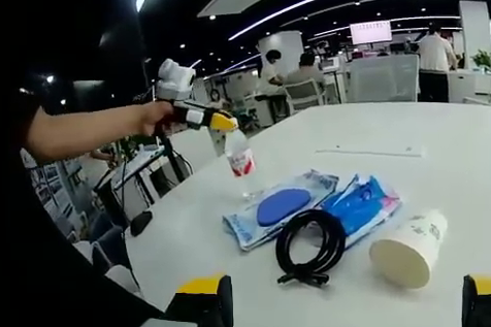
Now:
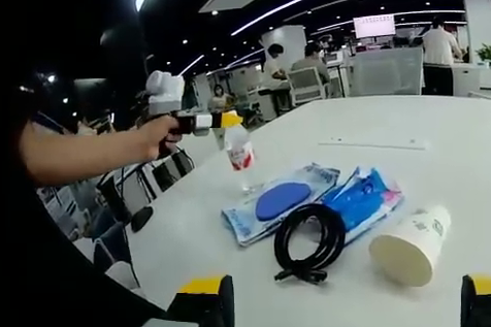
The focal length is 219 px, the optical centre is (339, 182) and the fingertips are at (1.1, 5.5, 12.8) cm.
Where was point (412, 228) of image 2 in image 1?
[410, 232]
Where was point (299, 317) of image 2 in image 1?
[302, 318]
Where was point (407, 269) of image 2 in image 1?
[406, 272]
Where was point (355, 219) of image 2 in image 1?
[354, 224]
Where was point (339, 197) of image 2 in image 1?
[339, 203]
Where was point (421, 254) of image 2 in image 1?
[420, 258]
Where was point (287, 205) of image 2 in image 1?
[287, 211]
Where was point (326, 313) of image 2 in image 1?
[327, 315]
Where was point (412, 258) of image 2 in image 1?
[410, 261]
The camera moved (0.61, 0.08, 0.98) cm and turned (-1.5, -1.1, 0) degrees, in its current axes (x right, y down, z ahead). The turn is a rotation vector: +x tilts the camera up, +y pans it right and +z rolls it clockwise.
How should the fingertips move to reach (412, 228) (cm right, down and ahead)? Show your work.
Same point in image 1: (410, 232)
Lens distortion: small
Corrected for the turn = (410, 232) rotated by (1.5, 1.1, 0) degrees = (414, 226)
Disparity in x = 414 - 412 = 2 px, too small to triangulate
Estimated depth ≈ 20.0 cm
Right of the camera ≈ 6.9 cm
Down from the camera ≈ 4.4 cm
From the fingertips = (right, down, depth) - fingertips = (6.9, 4.4, 20.0) - (1.1, 5.5, 12.8) = (5.8, -1.1, 7.2) cm
Between the fingers? no
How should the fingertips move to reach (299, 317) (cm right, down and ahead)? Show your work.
Same point in image 1: (302, 318)
Lens distortion: too large to triangulate
Estimated depth ≈ 21.0 cm
Right of the camera ≈ -4.5 cm
Down from the camera ≈ 15.2 cm
From the fingertips = (right, down, depth) - fingertips = (-4.5, 15.2, 21.0) - (1.1, 5.5, 12.8) = (-5.6, 9.7, 8.2) cm
Between the fingers? no
